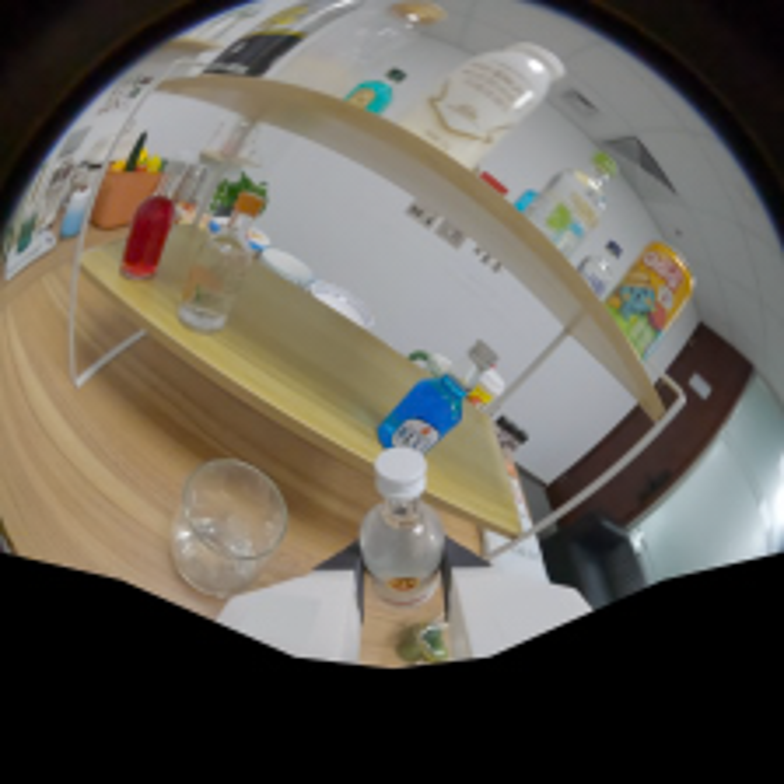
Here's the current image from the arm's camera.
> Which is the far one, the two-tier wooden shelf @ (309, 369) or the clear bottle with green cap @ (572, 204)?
The two-tier wooden shelf, it's more distant.
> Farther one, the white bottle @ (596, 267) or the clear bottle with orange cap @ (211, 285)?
The white bottle, I'd say.
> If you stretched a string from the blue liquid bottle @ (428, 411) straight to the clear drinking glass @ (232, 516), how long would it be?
About 0.170 m.
